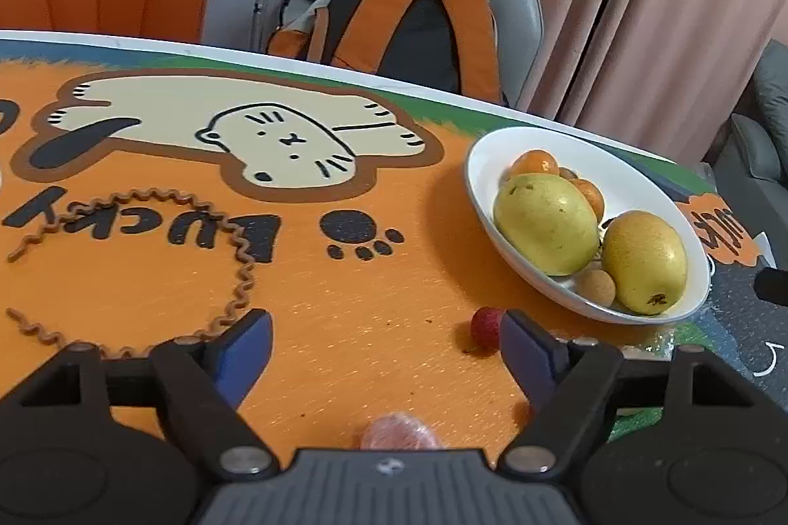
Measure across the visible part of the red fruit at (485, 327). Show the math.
True size: about 2.3 cm
Opposite edges: (482, 348), (489, 306)
Apparent size = sqrt((489 - 482)^2 + (348 - 306)^2) = 43 px
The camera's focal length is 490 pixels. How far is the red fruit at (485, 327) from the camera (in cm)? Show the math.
Depth = focal length * true size / apparent size = 490 * 2.3 / 43 = 26.2 cm
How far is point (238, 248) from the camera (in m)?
0.276
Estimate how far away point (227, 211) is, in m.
0.298
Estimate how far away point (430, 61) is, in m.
0.703
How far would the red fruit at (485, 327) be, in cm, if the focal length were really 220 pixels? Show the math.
Depth = focal length * true size / apparent size = 220 * 2.3 / 43 = 11.8 cm
